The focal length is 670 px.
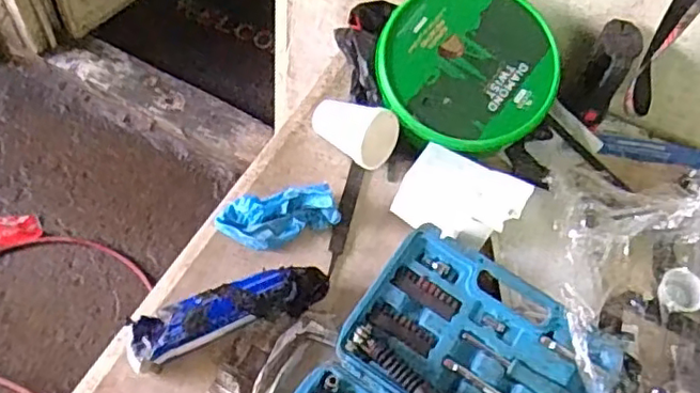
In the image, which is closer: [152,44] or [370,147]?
[370,147]

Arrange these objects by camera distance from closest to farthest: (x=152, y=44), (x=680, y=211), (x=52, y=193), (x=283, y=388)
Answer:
1. (x=283, y=388)
2. (x=680, y=211)
3. (x=52, y=193)
4. (x=152, y=44)

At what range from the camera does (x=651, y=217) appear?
832 mm

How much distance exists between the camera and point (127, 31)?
1.92m

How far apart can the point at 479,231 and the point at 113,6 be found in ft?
4.68

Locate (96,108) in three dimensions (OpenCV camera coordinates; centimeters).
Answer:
(-67.2, -23.4, 178.6)

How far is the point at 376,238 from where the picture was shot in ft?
2.80

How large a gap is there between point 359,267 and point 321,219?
3.07 inches

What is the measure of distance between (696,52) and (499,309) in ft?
1.40

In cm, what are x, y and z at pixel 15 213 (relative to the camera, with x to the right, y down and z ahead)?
(-81.9, 4.1, 164.7)

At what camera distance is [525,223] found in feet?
2.83

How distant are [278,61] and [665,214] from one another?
750 millimetres

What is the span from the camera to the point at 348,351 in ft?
2.44

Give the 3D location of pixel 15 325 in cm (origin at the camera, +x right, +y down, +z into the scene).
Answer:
(-75.2, 28.9, 151.2)

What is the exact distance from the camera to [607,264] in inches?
32.06

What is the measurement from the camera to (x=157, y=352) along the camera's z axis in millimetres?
721

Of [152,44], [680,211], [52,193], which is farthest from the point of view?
[152,44]

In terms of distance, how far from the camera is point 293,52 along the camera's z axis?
1.26m

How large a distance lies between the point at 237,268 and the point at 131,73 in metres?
1.18

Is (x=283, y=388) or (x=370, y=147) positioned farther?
(x=370, y=147)

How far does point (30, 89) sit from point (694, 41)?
1618 millimetres

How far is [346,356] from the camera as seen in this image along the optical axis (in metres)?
0.74

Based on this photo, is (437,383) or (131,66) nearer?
(437,383)
